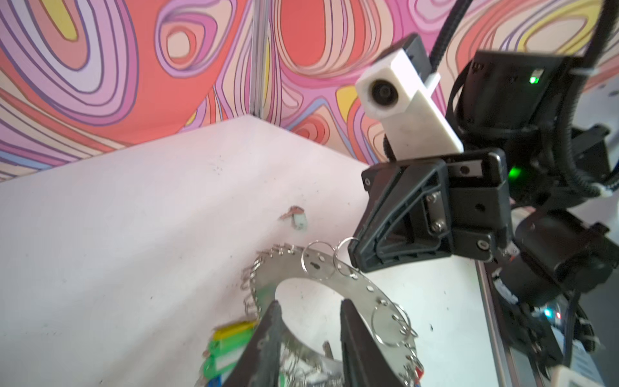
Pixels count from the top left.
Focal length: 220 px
Q: How far in front of the tool tip does the loose mint-tagged key at <296, 217> sit along the gripper's axis, ignoring sideways offset?
A) 45.2 centimetres
B) 15.5 centimetres
C) 26.5 centimetres
A: C) 26.5 centimetres
Q: Sideways, where's the loose mint-tagged key at <296, 217> compared to the fingertips?
A) 2.5 centimetres right
B) 2.5 centimetres left
A: B) 2.5 centimetres left
